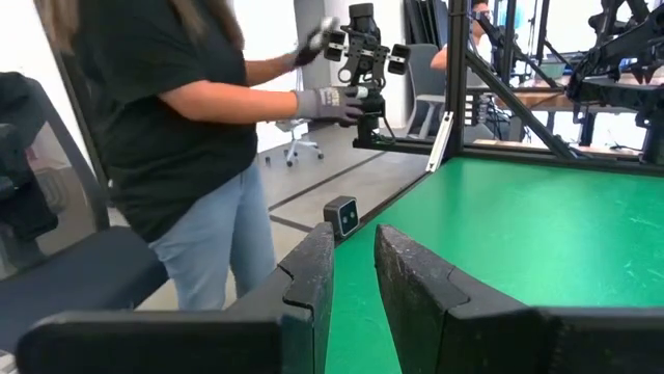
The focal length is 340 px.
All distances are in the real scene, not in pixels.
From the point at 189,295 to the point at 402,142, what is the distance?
0.648 meters

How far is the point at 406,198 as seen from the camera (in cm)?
60.5

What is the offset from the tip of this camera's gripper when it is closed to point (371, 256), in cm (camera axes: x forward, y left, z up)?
(33.1, -4.3, -7.2)

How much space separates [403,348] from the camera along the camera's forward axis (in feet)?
0.267

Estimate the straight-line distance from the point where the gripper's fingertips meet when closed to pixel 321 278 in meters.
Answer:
0.040

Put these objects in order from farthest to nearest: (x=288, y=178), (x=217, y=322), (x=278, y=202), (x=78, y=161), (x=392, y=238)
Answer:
1. (x=288, y=178)
2. (x=278, y=202)
3. (x=78, y=161)
4. (x=392, y=238)
5. (x=217, y=322)

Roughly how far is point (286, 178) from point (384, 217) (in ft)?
9.582

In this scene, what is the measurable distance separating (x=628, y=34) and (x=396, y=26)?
118.02 inches

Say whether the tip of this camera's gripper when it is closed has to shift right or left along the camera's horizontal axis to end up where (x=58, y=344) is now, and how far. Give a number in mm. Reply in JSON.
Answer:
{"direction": "left", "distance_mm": 38}

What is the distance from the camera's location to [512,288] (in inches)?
13.76

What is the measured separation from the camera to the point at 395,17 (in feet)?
10.925

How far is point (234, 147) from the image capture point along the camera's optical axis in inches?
27.88

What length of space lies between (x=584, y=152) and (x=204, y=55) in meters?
0.788

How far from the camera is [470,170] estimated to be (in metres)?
0.713

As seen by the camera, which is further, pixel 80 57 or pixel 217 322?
pixel 80 57

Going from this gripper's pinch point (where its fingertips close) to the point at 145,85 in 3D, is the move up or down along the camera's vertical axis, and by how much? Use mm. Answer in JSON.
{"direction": "up", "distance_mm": 181}

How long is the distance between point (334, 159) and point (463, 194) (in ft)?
10.541

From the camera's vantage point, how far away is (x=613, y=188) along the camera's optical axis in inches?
22.06

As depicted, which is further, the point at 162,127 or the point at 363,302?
the point at 162,127

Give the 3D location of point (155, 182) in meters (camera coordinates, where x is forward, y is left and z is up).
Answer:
(0.635, 0.331, 0.007)

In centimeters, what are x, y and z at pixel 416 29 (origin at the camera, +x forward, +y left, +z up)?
(307.7, -78.2, 142.2)

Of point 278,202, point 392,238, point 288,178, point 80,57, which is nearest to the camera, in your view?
point 392,238

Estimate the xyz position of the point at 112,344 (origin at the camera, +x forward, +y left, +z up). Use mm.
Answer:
(35, 23, -16)

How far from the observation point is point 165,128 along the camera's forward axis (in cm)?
60.8

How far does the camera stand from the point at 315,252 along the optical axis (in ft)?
0.272

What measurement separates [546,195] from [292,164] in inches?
132.13

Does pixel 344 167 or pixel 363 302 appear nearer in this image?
pixel 363 302
